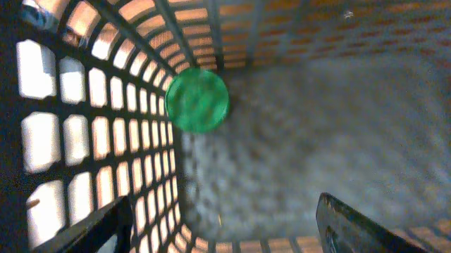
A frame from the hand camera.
Input: How far off is the green round lid at <196, 101> from whoever took this picture? (in cm) Digits only.
Output: 23.5
Input: I'm curious how wide the green round lid at <196, 101> is. (in cm) Digits only.
Output: 6.5
Input: Checking: how far is the basket at <97, 150> from my camera right now? (in cm) Digits only.
Output: 15.5
